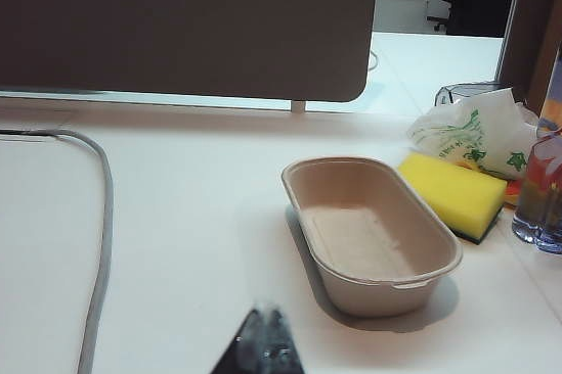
### is the yellow sponge at pixel (x=454, y=191) left of the jaws
no

### How far must the end effector move forward until its tips are level with the beige tray at pixel (x=366, y=235)? Measure in cm.
25.3 cm

### Is the beige tray at pixel (x=366, y=235) found on the right side of the jaws from the camera's view?
yes

### what's the forward distance to the yellow sponge at pixel (x=454, y=191) from the fingertips along the gripper's pointing direction
Measure in cm.
28.7 cm

